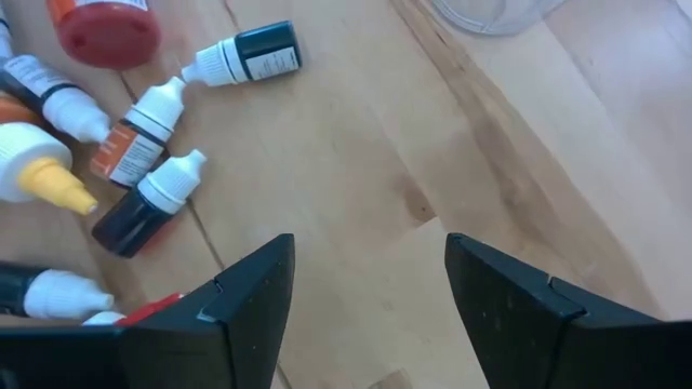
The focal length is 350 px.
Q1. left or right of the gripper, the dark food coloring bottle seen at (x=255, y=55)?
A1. Left

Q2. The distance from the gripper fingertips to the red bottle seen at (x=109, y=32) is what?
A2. 130 mm

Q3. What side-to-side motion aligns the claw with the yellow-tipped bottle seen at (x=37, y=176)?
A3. Left by 122 mm

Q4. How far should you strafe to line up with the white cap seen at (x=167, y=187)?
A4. Left by 78 mm

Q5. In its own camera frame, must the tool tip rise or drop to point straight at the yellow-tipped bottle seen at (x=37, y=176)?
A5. Up

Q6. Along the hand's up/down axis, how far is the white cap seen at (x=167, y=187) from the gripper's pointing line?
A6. Up by 11 mm

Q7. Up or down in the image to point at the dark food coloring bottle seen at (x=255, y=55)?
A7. Up

